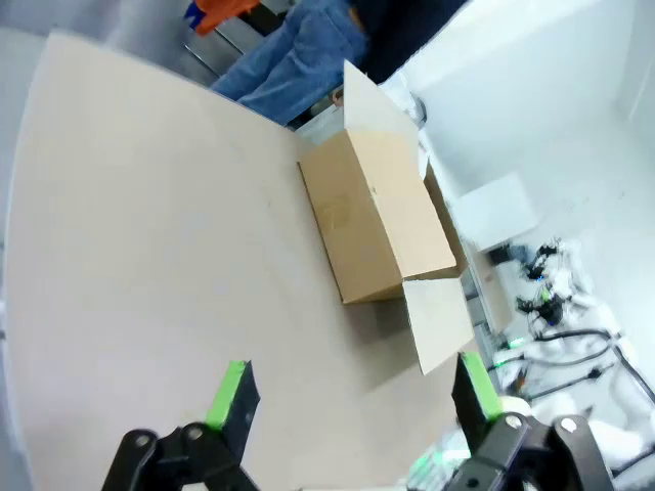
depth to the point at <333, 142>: 0.547 m
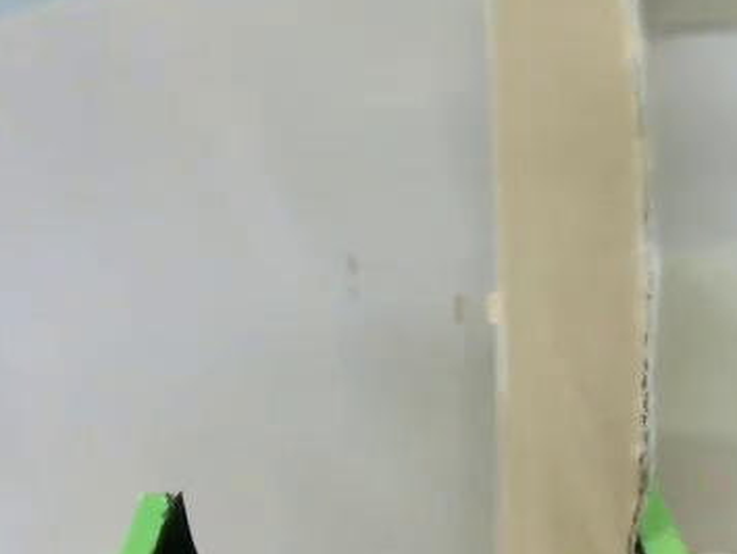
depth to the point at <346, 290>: 0.377 m
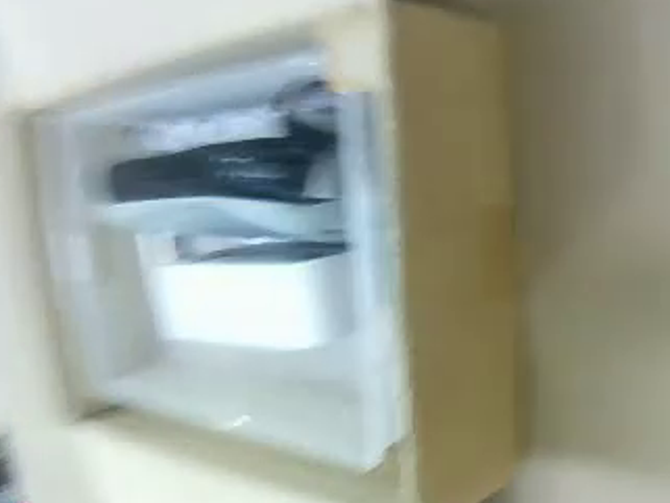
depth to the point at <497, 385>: 0.382 m
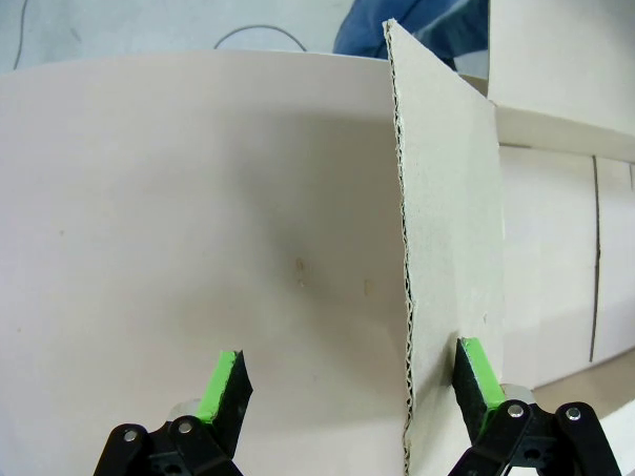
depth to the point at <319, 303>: 0.294 m
